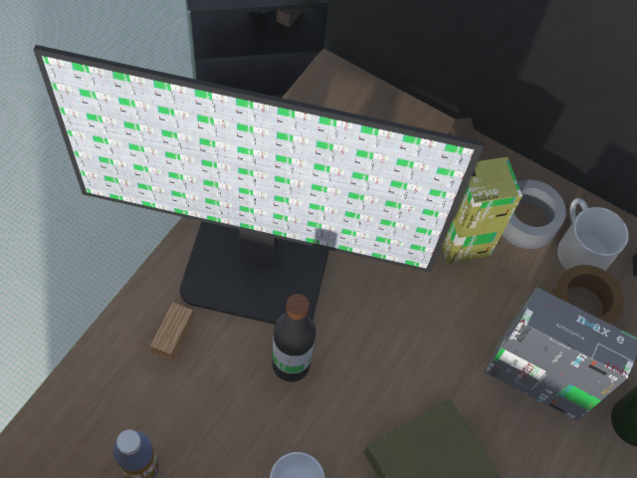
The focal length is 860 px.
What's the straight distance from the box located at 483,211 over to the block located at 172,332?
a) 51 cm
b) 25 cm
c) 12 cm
a
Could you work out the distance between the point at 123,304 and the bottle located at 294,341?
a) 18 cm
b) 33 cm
b
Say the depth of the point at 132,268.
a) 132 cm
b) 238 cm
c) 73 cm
b
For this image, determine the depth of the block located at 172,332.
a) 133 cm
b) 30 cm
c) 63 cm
a
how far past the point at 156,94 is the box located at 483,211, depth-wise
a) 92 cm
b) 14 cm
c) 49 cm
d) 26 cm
d
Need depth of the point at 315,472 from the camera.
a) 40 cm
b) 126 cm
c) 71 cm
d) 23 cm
b
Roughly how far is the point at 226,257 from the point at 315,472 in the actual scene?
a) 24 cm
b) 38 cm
b
